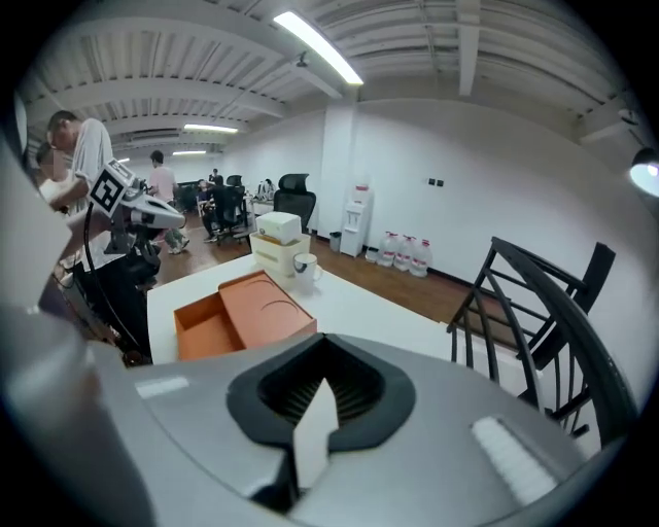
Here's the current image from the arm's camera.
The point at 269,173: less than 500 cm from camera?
yes
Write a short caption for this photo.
A wide-angle view from a gripper shows a white table with an orange box and a mug, with people working in the room behind.
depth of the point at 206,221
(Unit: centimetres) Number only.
257
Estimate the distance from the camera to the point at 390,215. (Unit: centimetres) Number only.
222
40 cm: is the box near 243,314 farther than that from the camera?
no
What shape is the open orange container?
The open orange container is rectangular.
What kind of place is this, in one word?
Office
